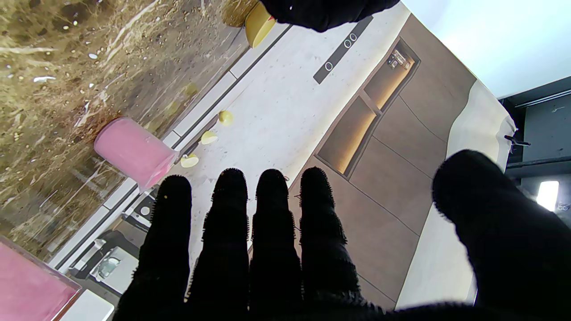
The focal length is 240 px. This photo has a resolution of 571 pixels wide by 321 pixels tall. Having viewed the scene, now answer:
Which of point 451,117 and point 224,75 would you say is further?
point 451,117

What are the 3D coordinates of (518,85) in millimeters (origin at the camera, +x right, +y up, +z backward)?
(1202, 369, -1192)

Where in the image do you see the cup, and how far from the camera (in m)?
(131, 152), 0.287 m

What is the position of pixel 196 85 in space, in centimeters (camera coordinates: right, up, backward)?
(-15.8, 14.3, -47.4)

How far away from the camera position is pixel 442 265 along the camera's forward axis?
0.92 metres

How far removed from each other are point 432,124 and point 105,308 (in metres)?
1.11

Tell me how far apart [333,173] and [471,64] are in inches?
37.57

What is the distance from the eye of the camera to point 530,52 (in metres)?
1.03

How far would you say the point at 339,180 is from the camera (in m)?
0.81

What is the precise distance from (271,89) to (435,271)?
35.10 inches

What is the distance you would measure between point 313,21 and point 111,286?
0.68m

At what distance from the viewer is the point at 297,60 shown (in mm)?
787

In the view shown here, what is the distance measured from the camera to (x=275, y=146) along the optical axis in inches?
29.39

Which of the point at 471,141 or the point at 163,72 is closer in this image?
the point at 163,72

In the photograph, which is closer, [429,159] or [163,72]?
[163,72]

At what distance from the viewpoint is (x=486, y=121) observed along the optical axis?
105.5 centimetres

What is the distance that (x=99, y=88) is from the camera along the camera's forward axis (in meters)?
0.23

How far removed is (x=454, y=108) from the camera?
101.2cm

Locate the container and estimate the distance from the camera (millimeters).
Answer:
(31,286), 197 millimeters
